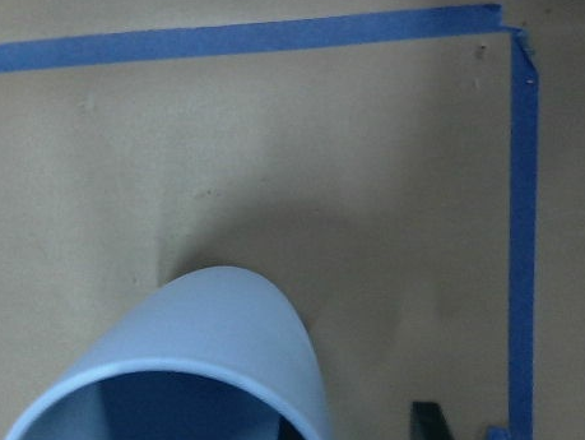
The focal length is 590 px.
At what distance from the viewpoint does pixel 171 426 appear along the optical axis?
20.2 centimetres

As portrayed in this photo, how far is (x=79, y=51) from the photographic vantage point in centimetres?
21.1

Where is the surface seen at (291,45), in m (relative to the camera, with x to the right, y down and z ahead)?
(0.000, -0.061, 0.206)

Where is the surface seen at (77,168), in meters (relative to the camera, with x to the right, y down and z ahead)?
(-0.079, -0.019, 0.222)

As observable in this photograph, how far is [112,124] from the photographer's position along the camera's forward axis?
217mm

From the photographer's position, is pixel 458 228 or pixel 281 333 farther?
pixel 458 228

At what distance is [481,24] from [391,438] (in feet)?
0.55

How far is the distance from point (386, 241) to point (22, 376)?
158 millimetres

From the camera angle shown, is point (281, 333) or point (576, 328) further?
point (576, 328)

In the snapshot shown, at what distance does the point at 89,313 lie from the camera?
0.24m

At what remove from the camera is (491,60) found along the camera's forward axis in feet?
0.67

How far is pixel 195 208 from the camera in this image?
8.79 inches

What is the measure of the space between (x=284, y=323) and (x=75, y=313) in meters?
0.10

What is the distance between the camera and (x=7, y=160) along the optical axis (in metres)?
0.22

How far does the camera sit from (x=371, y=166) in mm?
215

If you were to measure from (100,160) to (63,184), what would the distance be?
17mm

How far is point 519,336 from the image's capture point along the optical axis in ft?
0.75

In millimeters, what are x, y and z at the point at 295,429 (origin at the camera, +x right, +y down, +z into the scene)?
(1, 50, 141)

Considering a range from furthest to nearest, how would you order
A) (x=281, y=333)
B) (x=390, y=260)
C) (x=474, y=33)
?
(x=390, y=260)
(x=474, y=33)
(x=281, y=333)

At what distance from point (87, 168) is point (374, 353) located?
5.15 inches

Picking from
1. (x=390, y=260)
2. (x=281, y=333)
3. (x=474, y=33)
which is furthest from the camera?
(x=390, y=260)

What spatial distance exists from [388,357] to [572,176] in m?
0.10
